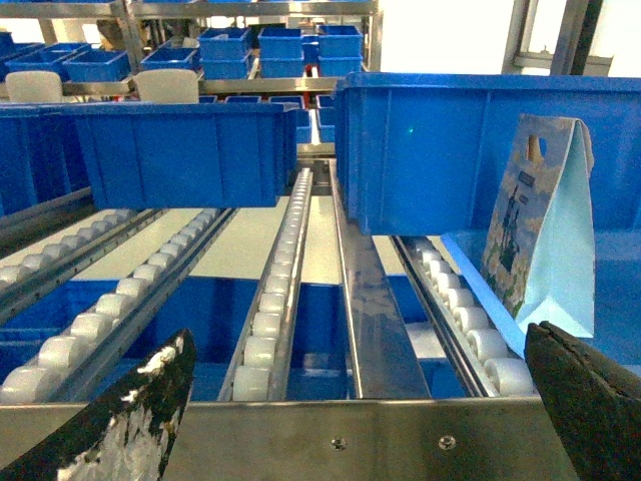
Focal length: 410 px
<question>Horizontal alignment with the conveyor at x=275, y=301 requires moving which way, left or right?</question>
<answer>Left.</answer>
<question>What's the range from the camera to the conveyor at x=275, y=301?</question>
<answer>36.8cm.</answer>
